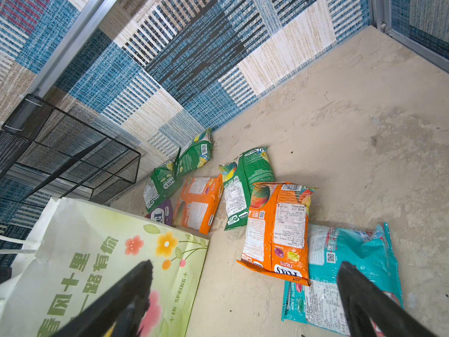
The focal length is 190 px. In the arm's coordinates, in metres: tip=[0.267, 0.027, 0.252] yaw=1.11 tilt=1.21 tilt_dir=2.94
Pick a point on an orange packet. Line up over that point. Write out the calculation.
Orange packet: at (274, 253)
Going straight down, the gripper lands at: (343, 304)
Offset right in the picture ≈ -0.075 m
Offset up in the picture ≈ 0.063 m
Picture right, in the arm's axes = (cos(yaw), sin(yaw)) = (cos(1.11), sin(1.11)) = (0.445, 0.896)
Picture up, in the arm's axes = (-sin(yaw), cos(yaw)) = (-0.896, 0.445)
Move = offset right × picture right + offset up × picture up = -0.075 × (0.445, 0.896) + 0.063 × (-0.896, 0.445) = (-0.090, -0.039) m
Goal = tip + move = (0.267, 0.027) + (-0.090, -0.039) = (0.177, -0.012) m
Distance to move = √((-0.090)² + (-0.039)²) = 0.098 m
Lined up before the move (within 0.02 m)? 0.098 ≥ 0.02, so no
